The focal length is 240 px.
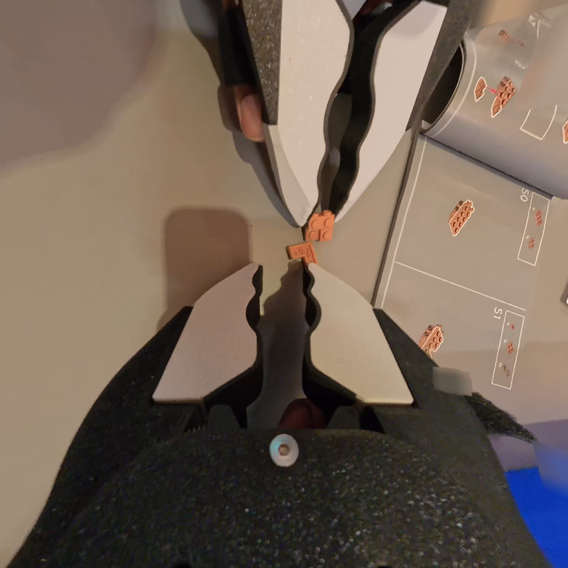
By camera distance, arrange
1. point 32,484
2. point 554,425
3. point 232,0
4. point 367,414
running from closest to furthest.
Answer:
point 367,414
point 232,0
point 32,484
point 554,425

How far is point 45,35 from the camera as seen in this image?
0.427 feet

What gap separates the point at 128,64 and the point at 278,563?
0.216 metres

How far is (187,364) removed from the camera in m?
0.071

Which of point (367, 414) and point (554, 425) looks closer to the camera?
point (367, 414)

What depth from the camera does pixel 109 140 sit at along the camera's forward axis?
13.4 cm

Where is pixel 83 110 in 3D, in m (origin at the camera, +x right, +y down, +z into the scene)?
(-0.110, -0.096, 0.132)

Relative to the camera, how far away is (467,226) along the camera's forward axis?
0.175 metres

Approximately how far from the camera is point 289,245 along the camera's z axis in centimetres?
15.2

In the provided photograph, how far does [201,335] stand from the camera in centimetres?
8.1

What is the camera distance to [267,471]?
46mm

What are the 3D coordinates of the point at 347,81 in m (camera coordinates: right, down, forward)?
(0.033, -0.106, 0.127)

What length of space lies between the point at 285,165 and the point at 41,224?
5.15 inches

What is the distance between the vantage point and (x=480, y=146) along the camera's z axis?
160mm

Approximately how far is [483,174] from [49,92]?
27.9cm

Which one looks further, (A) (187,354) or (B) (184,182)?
(B) (184,182)

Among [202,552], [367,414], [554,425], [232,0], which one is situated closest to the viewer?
[202,552]

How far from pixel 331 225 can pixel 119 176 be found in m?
0.123

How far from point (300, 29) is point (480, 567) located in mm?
139

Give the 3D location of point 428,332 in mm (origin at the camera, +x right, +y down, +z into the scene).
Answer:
(99, 33, 166)

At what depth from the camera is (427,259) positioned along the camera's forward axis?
0.550ft

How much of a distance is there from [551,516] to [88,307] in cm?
27.8

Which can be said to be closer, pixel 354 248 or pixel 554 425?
pixel 354 248
